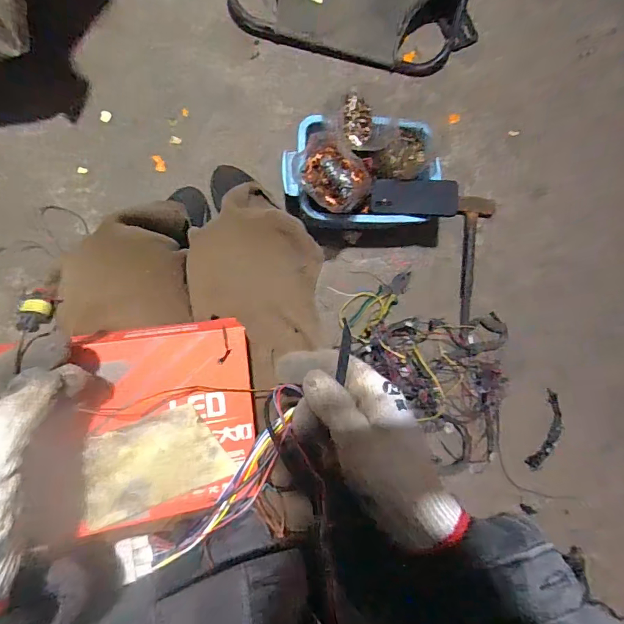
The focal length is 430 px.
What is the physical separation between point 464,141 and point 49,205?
0.87 meters

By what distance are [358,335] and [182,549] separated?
0.61 meters

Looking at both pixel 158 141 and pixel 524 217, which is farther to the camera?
pixel 524 217

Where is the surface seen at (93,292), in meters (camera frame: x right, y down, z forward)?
(-0.193, -0.018, 0.377)

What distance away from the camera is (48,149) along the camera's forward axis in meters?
0.83

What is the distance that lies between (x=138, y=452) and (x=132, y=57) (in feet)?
2.75

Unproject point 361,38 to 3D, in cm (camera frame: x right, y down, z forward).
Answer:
(10.0, -55.5, 86.5)

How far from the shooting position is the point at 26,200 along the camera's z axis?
832 millimetres

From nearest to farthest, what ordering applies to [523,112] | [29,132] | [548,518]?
[29,132]
[523,112]
[548,518]

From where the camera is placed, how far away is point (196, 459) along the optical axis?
35.3 cm

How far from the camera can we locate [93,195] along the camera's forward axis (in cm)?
84.9

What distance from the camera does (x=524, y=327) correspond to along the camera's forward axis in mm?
1102

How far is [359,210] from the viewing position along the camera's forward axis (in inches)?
31.38

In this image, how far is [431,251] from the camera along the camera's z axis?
0.93 m

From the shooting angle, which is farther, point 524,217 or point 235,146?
point 524,217

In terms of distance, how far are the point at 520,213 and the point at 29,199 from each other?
3.456 feet

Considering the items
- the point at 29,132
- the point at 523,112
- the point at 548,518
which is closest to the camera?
the point at 29,132

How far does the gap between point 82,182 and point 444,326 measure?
803 millimetres

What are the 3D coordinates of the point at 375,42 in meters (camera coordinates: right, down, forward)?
(0.130, -0.551, 0.870)

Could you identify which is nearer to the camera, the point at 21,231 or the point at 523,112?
the point at 21,231

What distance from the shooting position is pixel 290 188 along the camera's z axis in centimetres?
78.9

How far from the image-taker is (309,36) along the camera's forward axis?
0.88 metres

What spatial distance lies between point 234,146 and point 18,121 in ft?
1.34
